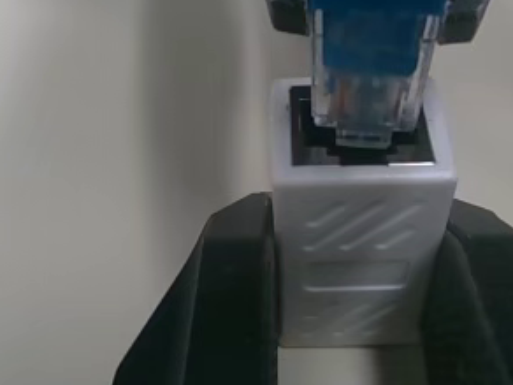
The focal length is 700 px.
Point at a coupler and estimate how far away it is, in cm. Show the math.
Pixel: (361, 239)
Opposite edges: (274, 212), (448, 212)
Apparent span = 448 - 274 = 174 px
Actual span ~ 2.0 cm
Distance from the camera = focal length * actual span / apparent span = 700 * 2.0 / 174 = 8.0 cm
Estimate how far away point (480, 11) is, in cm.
7.2
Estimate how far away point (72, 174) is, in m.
0.122
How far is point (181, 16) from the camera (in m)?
0.153
